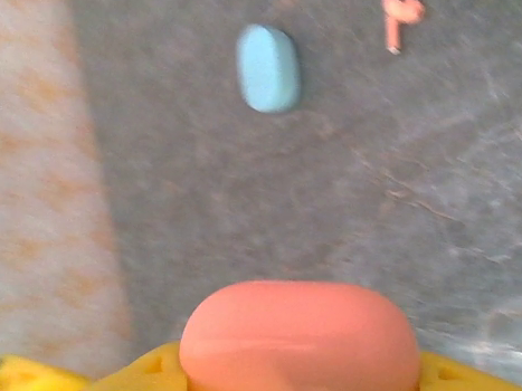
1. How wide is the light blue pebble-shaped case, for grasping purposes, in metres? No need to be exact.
around 0.05 m
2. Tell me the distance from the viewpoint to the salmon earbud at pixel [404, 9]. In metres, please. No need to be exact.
around 0.25 m
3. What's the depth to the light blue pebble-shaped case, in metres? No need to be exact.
around 0.30 m
